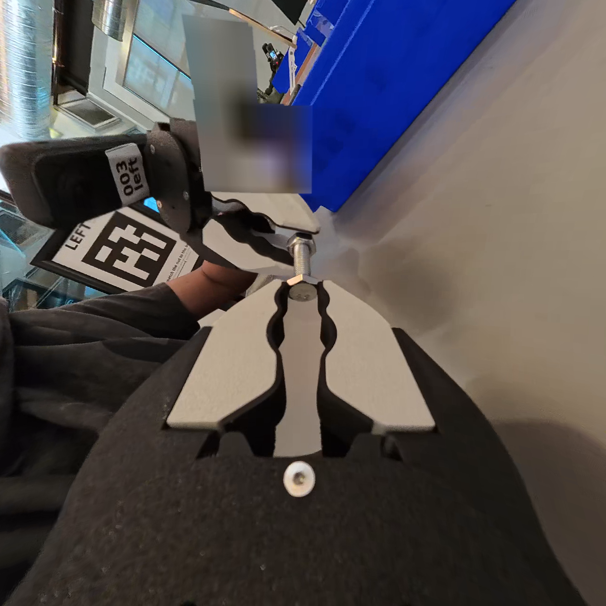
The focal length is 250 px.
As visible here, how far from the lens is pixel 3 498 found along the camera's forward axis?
8.82 inches

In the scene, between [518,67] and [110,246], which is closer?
[518,67]

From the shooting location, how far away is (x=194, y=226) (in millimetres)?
203

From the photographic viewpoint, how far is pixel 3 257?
9.774 feet

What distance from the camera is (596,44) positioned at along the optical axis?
14.9 centimetres

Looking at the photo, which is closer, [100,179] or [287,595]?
[287,595]

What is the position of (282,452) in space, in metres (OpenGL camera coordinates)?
(-0.019, -0.139, -0.236)

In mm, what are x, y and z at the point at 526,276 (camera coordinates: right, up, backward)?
(114, 14, -130)

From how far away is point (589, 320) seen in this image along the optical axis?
105 millimetres

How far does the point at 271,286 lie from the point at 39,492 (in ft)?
1.042

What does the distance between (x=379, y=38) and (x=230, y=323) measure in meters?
0.291

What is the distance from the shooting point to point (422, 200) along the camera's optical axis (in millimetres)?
218

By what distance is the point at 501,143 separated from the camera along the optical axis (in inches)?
6.90

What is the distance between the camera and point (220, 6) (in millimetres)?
862

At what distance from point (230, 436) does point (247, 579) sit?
2.5 cm

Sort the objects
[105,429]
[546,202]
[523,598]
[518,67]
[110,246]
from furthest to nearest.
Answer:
1. [110,246]
2. [518,67]
3. [546,202]
4. [105,429]
5. [523,598]

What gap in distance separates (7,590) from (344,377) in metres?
0.345

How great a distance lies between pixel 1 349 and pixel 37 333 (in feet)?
0.167

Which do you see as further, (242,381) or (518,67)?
(518,67)

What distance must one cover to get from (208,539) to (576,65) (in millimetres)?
280

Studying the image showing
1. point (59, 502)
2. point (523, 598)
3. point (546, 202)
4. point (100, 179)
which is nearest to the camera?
point (523, 598)

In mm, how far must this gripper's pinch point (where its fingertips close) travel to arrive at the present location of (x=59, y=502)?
317

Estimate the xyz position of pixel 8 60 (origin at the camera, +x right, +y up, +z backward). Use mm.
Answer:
(-2646, 2173, -2281)

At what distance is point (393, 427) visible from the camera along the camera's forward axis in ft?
0.204

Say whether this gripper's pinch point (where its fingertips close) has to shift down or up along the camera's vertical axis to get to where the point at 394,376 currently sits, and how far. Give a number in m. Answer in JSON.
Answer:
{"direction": "down", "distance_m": 0.031}

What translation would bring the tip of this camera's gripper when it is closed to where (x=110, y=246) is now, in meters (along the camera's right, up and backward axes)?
(-0.469, 0.127, -0.475)

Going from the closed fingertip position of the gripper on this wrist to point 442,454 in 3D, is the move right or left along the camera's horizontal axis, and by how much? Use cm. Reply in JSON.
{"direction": "right", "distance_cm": 3.2}
